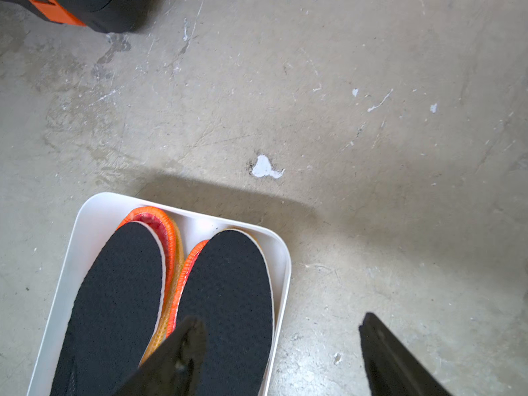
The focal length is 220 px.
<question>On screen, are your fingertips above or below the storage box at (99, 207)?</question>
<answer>Below.</answer>
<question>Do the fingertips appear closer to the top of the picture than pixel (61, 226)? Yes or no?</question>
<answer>No.</answer>
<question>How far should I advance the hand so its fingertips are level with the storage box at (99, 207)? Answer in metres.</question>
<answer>0.11 m.</answer>
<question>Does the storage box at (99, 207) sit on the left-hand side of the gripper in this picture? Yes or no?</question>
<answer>Yes.</answer>
